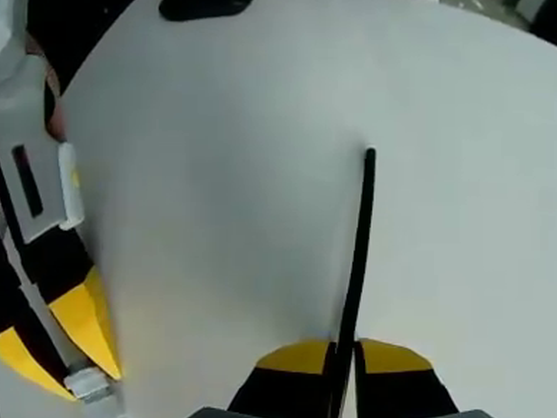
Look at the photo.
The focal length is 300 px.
So how far away from us is the spot at pixel <186, 110> in this picture?
A. 19 centimetres B. 28 centimetres
-> A. 19 centimetres
Estimate the camera's range to the spot at pixel <284, 72>.
A. 21 centimetres B. 11 centimetres
-> A. 21 centimetres
Could you figure out which of the spot at pixel <451, 13> and the spot at pixel <308, 297> is farther away?
A. the spot at pixel <451, 13> B. the spot at pixel <308, 297>
-> A. the spot at pixel <451, 13>
